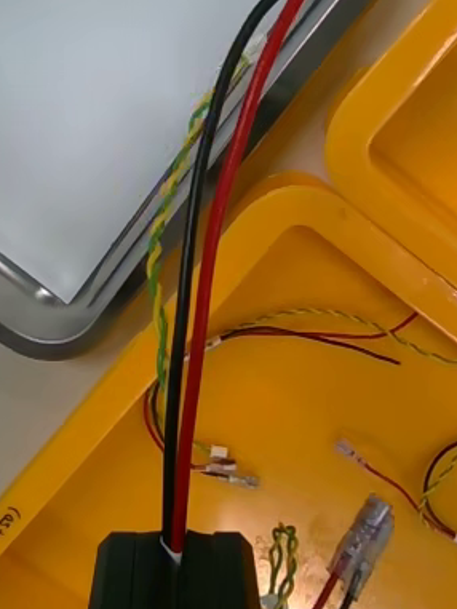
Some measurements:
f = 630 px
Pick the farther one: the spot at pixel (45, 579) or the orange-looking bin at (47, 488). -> spot at pixel (45, 579)
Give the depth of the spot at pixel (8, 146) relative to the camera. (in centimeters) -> 28.3
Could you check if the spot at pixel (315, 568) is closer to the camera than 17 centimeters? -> No.
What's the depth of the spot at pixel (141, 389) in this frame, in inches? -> 10.2
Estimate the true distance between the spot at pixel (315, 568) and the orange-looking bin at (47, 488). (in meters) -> 0.171
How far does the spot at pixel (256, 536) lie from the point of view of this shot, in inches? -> 14.3
